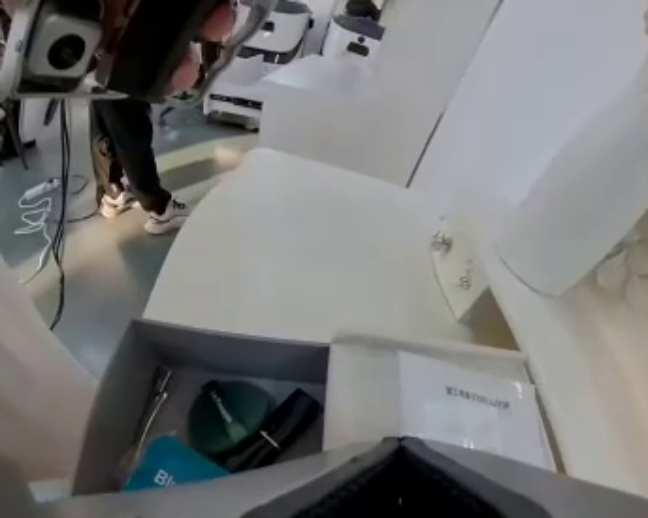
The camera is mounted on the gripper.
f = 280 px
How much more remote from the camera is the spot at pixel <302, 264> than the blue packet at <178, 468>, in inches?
7.5 in

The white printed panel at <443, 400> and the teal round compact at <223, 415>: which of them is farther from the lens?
the teal round compact

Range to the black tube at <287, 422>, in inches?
6.3 in

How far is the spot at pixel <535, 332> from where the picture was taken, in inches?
6.9 in

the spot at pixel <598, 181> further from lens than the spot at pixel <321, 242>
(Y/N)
N

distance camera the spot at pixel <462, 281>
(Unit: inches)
11.2 in

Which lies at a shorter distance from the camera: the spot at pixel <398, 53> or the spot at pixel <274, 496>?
the spot at pixel <274, 496>

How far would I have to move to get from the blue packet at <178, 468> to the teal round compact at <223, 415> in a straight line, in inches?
1.8 in

